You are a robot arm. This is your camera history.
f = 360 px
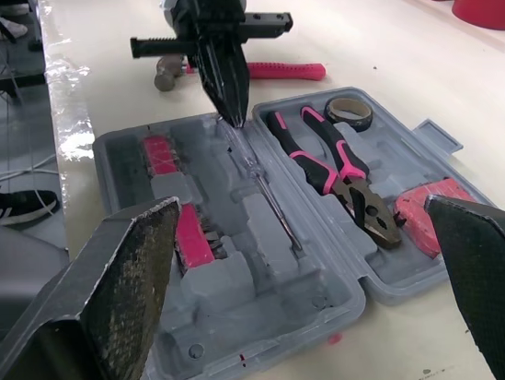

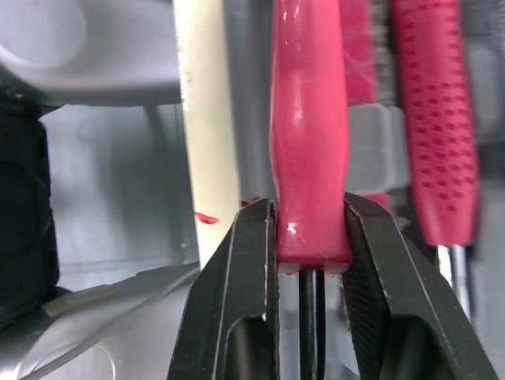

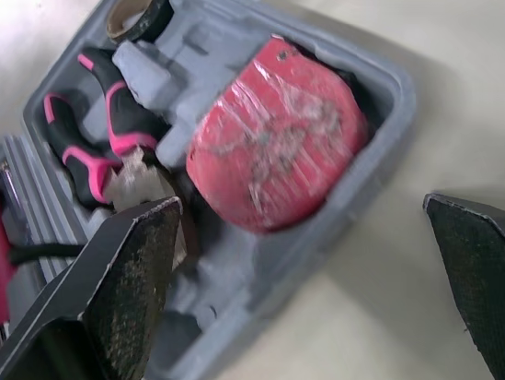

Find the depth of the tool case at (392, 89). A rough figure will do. 9 cm
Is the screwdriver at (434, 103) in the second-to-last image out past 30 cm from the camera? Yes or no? No
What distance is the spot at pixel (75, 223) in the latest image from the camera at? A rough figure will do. 15 cm
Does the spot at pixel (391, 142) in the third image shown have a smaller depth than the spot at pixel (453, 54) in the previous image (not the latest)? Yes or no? Yes
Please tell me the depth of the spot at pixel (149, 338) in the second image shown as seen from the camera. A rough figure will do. 28 cm
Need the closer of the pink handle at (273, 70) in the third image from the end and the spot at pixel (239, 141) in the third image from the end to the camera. The spot at pixel (239, 141) in the third image from the end
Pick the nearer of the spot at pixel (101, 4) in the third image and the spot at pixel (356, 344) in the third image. The spot at pixel (356, 344) in the third image
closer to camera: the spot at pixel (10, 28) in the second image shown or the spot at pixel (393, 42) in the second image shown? The spot at pixel (393, 42) in the second image shown
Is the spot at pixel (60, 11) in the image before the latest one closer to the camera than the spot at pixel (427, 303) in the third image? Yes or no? No
